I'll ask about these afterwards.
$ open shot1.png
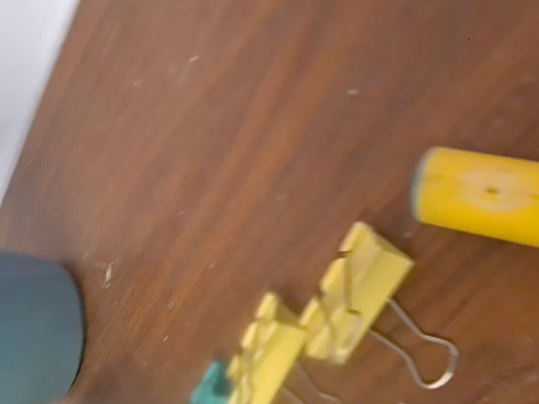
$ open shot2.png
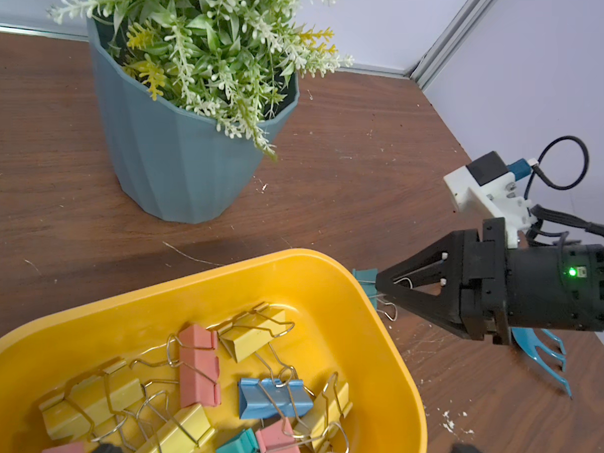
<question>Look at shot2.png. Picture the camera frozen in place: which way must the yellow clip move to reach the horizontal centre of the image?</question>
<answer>right</answer>
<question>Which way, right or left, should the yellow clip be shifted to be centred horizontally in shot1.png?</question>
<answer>left</answer>
